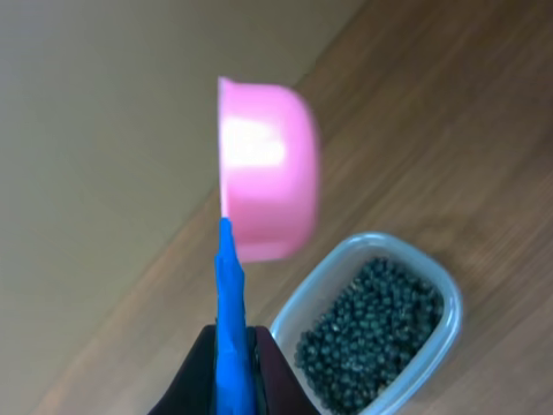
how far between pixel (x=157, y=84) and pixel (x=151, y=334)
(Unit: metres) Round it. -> approx. 0.35 metres
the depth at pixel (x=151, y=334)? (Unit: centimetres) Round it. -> approx. 53 centimetres
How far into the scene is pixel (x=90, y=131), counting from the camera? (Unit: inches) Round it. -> approx. 18 inches
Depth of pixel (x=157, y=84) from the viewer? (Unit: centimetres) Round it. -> approx. 47 centimetres
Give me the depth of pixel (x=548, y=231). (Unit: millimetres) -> approx. 341 millimetres
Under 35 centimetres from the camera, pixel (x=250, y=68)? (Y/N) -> N
